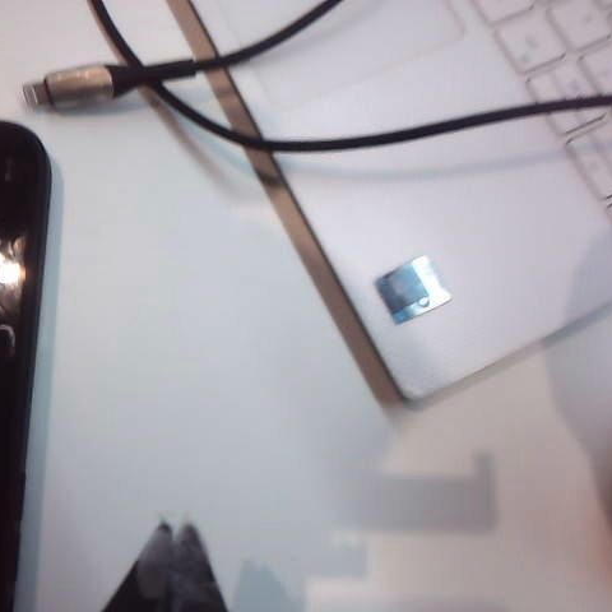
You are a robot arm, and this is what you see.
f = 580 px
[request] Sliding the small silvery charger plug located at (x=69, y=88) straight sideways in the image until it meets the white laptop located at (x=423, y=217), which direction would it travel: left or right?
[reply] right
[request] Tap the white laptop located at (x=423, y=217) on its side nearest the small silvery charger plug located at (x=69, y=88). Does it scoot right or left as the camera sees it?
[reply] right
